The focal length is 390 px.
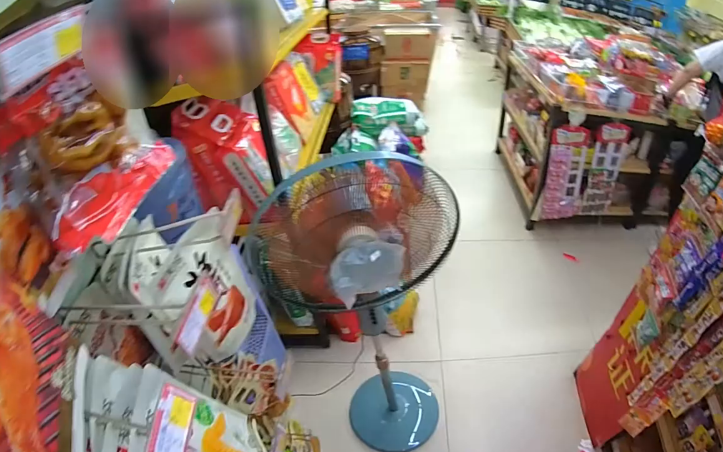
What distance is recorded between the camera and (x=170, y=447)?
283mm

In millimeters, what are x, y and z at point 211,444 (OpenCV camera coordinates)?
(-206, 271, 412)

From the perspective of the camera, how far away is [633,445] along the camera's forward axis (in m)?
1.053

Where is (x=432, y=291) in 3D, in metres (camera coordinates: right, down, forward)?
(0.370, 0.347, 1.983)

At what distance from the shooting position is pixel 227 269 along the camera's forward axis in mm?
661

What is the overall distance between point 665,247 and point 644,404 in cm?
50.9

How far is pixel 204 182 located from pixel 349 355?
0.958 m

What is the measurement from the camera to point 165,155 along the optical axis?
0.441 metres

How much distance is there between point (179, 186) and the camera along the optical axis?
2.843 feet

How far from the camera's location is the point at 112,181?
1.214 ft

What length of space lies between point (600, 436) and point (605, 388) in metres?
0.229

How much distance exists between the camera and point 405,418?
1479mm

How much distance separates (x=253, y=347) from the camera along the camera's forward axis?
1.299m

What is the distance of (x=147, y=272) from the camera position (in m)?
0.559

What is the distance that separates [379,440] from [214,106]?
4.544 ft

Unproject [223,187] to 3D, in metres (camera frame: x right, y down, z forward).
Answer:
(-0.442, -0.127, 1.172)

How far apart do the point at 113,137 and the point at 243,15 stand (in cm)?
94.8
